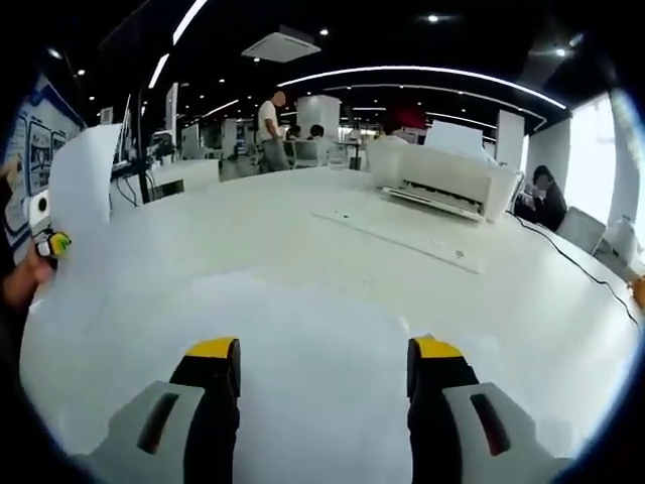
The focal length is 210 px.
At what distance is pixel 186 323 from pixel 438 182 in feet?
1.955

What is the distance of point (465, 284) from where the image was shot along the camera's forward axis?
0.199 m

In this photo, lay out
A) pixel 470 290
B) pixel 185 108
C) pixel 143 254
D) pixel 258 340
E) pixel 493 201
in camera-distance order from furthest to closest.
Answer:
pixel 185 108 > pixel 493 201 > pixel 143 254 > pixel 470 290 > pixel 258 340

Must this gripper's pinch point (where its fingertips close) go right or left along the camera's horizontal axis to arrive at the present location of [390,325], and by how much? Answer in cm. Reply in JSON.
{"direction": "right", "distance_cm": 4.2}

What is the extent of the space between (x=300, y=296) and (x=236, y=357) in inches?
3.87

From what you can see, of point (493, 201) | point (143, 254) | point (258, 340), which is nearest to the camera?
point (258, 340)

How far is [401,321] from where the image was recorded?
0.158 metres

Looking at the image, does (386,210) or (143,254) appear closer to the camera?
(143,254)

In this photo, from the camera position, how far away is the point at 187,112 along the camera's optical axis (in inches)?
156.54

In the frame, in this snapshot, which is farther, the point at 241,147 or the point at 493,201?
the point at 241,147

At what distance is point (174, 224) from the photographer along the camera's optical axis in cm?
31.6

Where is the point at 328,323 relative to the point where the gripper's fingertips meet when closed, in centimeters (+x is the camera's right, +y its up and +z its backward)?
(-0.8, -0.5, -2.8)

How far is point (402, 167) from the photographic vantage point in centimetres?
52.9

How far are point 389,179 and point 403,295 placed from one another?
46.8 centimetres

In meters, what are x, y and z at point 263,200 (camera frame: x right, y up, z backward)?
(-0.130, 0.098, -0.444)

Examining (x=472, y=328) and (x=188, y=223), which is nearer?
(x=472, y=328)

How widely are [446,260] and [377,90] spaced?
5.930m

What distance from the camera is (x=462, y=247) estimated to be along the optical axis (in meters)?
0.282

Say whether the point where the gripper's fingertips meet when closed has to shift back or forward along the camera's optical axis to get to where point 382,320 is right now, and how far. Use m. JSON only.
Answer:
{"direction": "forward", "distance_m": 0.032}

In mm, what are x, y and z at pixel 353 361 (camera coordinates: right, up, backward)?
(20, -77, -125)

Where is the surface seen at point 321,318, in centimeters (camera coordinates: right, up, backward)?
(-0.1, -5.8, -16.0)

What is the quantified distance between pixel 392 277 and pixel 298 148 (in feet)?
10.315

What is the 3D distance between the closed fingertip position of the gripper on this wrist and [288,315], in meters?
0.051

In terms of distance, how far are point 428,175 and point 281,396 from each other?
1.882 ft

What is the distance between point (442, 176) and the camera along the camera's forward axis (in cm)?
47.3

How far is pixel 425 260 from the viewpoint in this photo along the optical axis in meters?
0.246

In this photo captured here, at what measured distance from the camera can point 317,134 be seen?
291.3 centimetres
